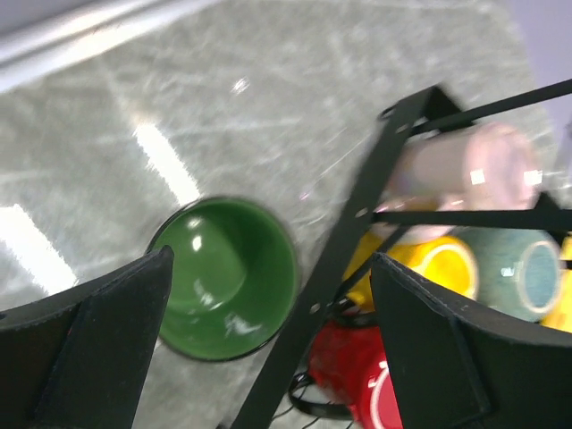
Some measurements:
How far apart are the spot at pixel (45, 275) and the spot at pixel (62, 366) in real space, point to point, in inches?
The distance is about 9.3 in.
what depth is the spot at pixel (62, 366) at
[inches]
The depth is 3.0 in.
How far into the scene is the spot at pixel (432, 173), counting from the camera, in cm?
Close to 29.2 cm.
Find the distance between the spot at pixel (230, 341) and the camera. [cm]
It's about 24.0 cm away.
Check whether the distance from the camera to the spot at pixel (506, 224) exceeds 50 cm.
No.
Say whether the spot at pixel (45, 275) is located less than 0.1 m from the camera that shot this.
No.
